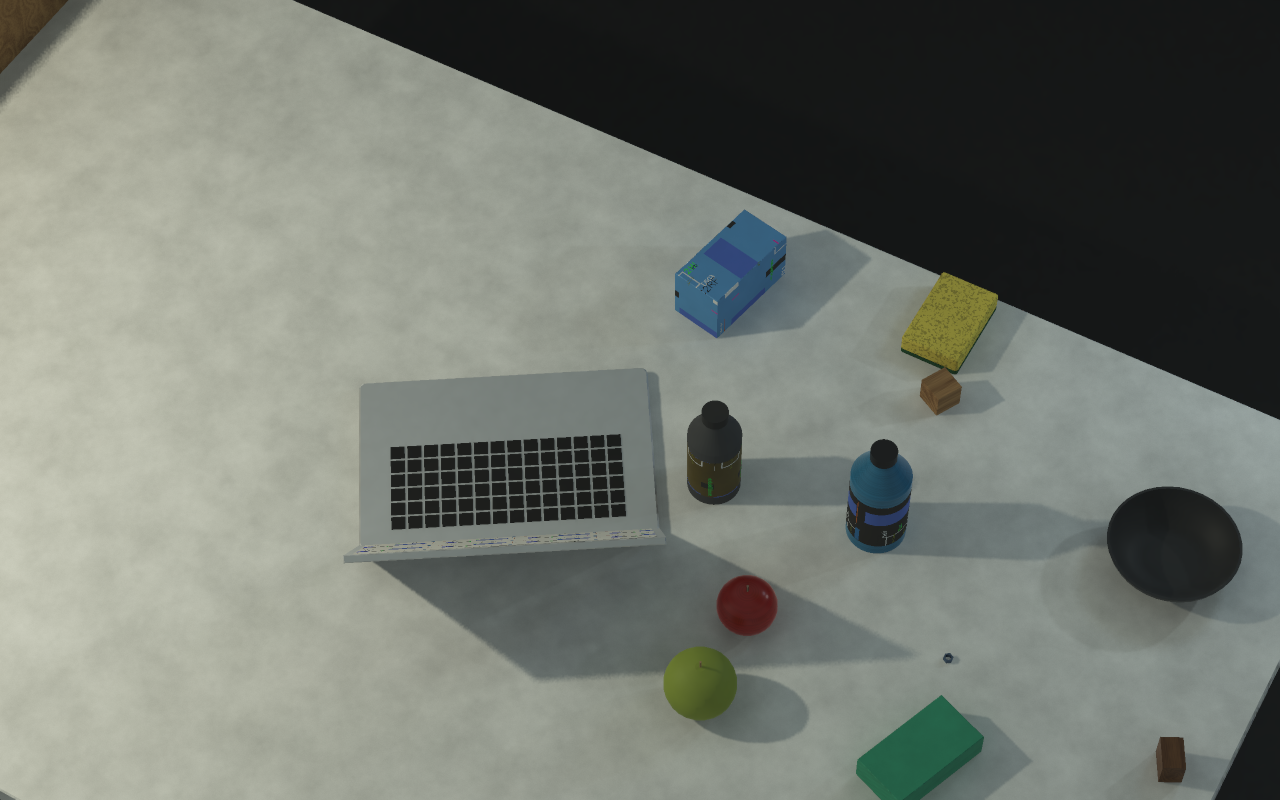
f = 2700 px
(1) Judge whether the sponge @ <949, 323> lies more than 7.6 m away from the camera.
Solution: No
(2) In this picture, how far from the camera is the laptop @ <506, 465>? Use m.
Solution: 3.06
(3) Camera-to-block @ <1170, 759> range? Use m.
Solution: 2.82
